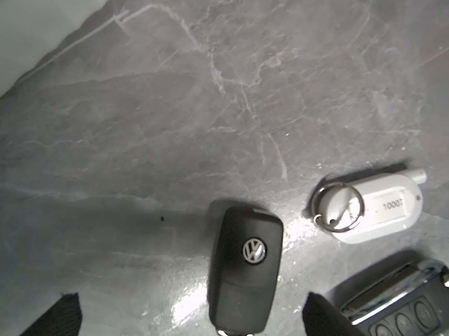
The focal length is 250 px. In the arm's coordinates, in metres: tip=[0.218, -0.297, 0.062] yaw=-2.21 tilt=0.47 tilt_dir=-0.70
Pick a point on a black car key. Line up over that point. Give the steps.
Black car key: at (243, 268)
Going straight down, the gripper lands at: (195, 256)
Gap right in the image ≈ 0.026 m
Gap up in the image ≈ -0.001 m
Image right, in the arm's axes = (cos(yaw), sin(yaw)) = (cos(-2.21), sin(-2.21)) = (-0.597, -0.803)
Image up, in the arm's axes = (-sin(yaw), cos(yaw)) = (0.803, -0.597)
Move = gap right * image right + gap up * image up = 0.026 * (-0.597, -0.803) + (-0.001) * (0.803, -0.597) = (-0.016, -0.020) m
New position = tip + move = (0.218, -0.297) + (-0.016, -0.020) = (0.202, -0.317) m
Distance to move = sqrt((-0.016)^2 + (-0.020)^2) = 0.026 m
Lined up already (within 0.02 m)? 0.026 >= 0.02, so no
